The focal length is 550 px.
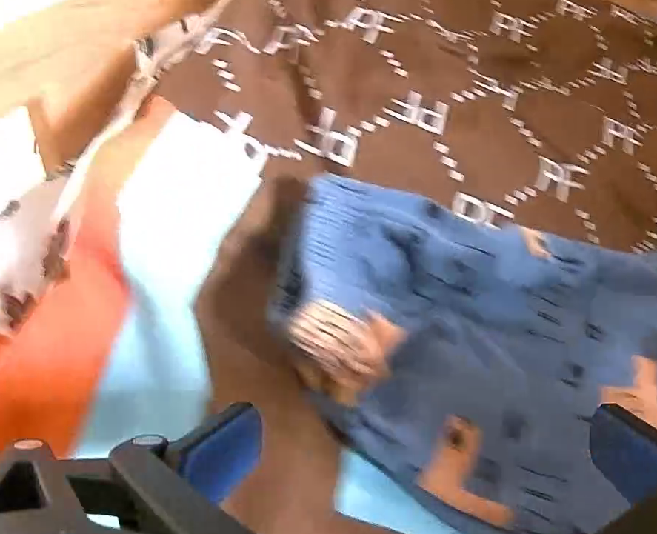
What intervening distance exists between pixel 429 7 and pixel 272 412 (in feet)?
1.083

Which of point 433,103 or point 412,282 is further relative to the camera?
point 433,103

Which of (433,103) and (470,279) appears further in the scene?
(433,103)

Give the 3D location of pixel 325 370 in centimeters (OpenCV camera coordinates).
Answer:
(-0.2, 3.7, 19.3)

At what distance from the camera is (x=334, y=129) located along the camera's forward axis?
0.293 metres

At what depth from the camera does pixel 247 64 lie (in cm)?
28.7

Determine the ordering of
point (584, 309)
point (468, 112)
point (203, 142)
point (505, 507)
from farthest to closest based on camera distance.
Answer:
point (468, 112) > point (584, 309) > point (203, 142) > point (505, 507)

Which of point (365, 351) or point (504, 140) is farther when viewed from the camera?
point (504, 140)

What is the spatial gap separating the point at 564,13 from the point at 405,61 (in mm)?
197

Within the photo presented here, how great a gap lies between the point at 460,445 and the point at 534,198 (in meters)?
0.182

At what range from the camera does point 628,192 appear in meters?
0.328

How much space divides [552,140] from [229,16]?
0.227 m

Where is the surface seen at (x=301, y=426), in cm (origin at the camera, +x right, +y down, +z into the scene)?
(-1.1, 5.7, 18.8)

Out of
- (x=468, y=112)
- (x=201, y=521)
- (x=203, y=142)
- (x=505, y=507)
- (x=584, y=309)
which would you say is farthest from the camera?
(x=468, y=112)

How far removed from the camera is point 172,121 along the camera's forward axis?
0.775ft

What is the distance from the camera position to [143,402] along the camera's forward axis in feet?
0.582

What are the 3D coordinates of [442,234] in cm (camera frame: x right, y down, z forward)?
(5.3, -1.5, 24.6)

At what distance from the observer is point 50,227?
0.266 meters

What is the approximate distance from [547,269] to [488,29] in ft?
0.750

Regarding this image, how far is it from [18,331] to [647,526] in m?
0.197

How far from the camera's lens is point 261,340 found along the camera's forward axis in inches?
8.09

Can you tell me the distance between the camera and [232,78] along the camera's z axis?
0.882 feet

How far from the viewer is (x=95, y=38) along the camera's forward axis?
0.388 meters
